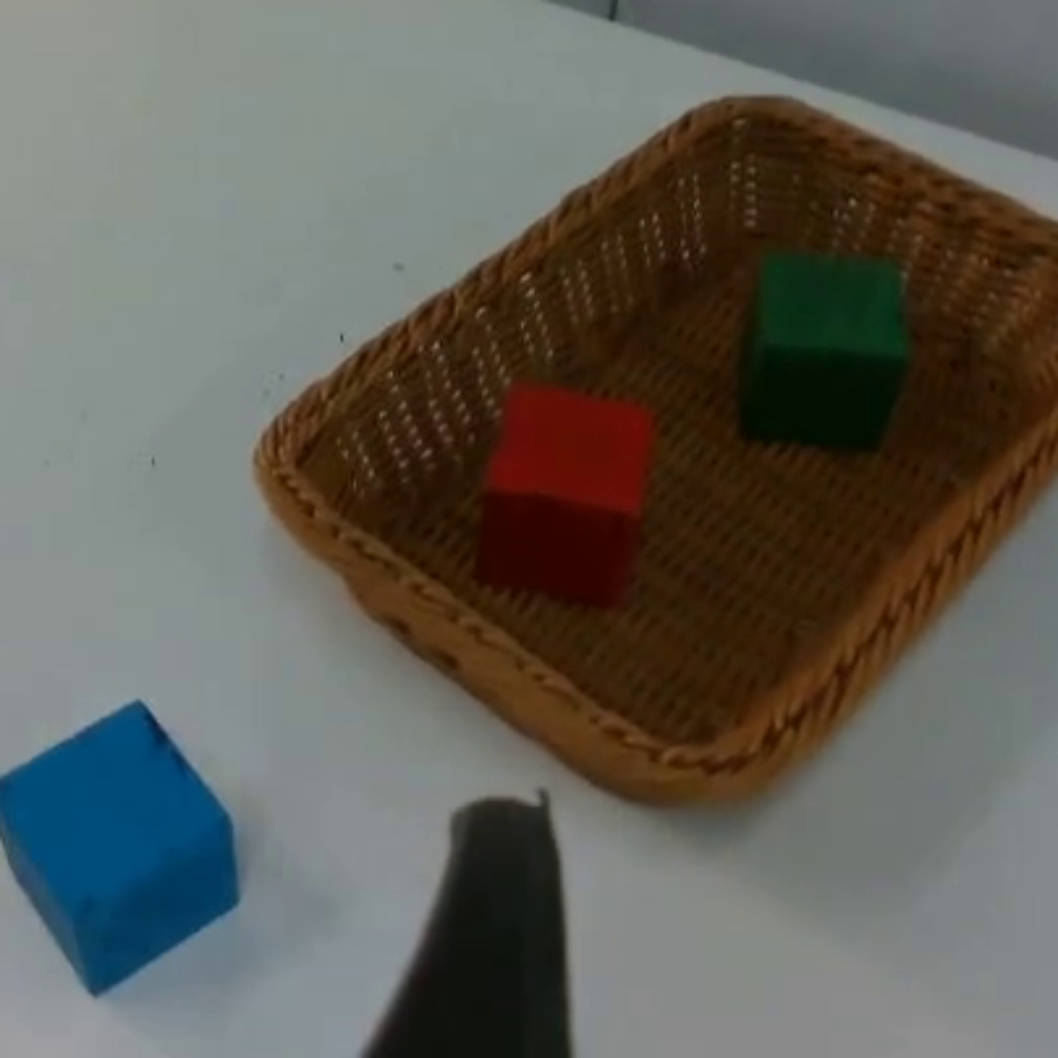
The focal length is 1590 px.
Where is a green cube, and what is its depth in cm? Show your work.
Position in the image: (823, 362)
Opposite edges: (816, 447), (836, 257)
Apparent size = sqrt((836 - 816)^2 + (447 - 257)^2) = 191 px
Actual size ≈ 6.8 cm
Depth = focal length * actual size / apparent size = 1590 * 6.8 / 191 = 56.6 cm
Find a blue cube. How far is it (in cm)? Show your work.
Position in the image: (113, 834)
Opposite edges: (57, 744), (180, 939)
Apparent size = sqrt((180 - 57)^2 + (939 - 744)^2) = 231 px
Actual size ≈ 6.6 cm
Depth = focal length * actual size / apparent size = 1590 * 6.6 / 231 = 45.4 cm
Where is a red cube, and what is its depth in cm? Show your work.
Position in the image: (569, 467)
Opposite edges: (545, 592), (585, 396)
Apparent size = sqrt((585 - 545)^2 + (592 - 396)^2) = 200 px
Actual size ≈ 6.6 cm
Depth = focal length * actual size / apparent size = 1590 * 6.6 / 200 = 52.5 cm
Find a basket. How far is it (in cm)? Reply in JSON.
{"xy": [794, 566], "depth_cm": 54.5}
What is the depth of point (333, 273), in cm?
66.1
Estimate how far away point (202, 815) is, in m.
0.434
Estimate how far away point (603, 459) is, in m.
0.508
